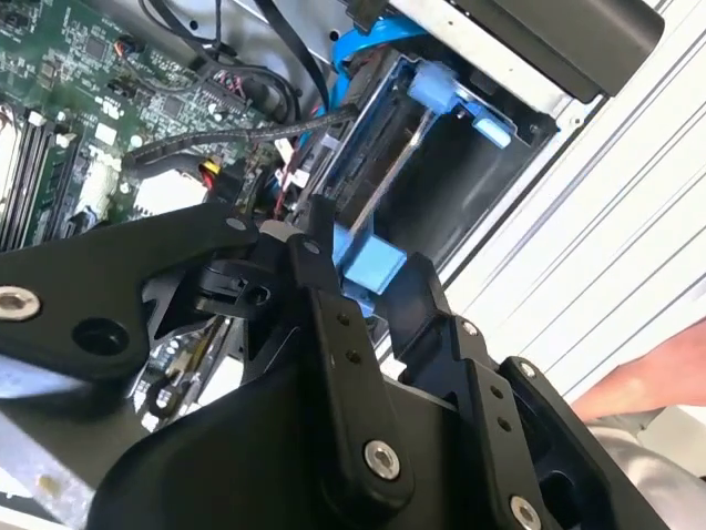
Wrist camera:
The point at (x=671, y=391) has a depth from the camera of 54.1 cm.
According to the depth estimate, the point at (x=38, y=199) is 32.8 cm from the camera.
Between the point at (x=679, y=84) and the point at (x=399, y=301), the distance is 29.7 cm.
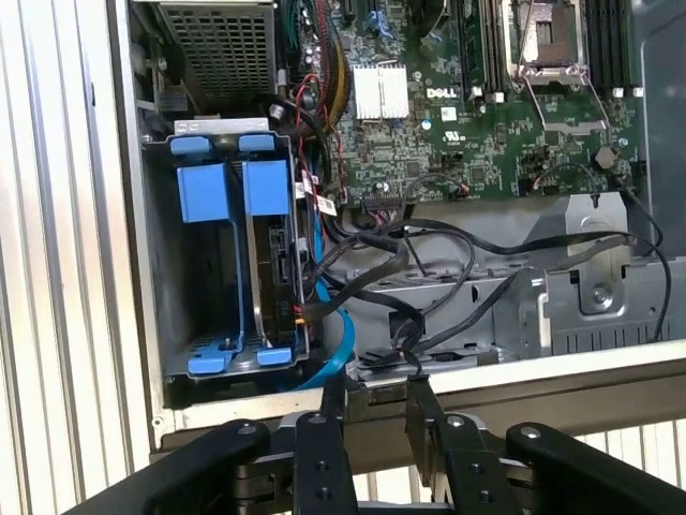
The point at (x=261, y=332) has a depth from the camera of 20.9 cm.
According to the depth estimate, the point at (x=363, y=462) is 20.4 cm from the camera.
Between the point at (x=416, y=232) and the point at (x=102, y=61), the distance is 29.1 cm.
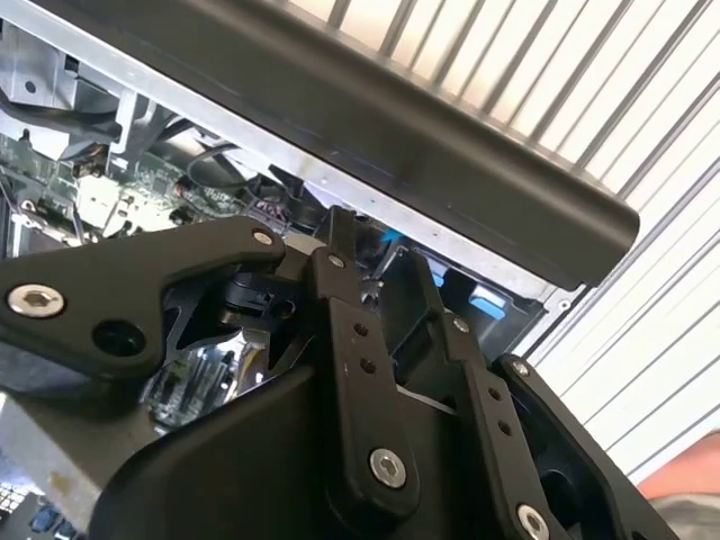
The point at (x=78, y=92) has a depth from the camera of 24.6 cm.
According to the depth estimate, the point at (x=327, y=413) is 7.7 cm from the camera.
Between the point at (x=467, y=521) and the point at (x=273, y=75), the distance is 14.8 cm.
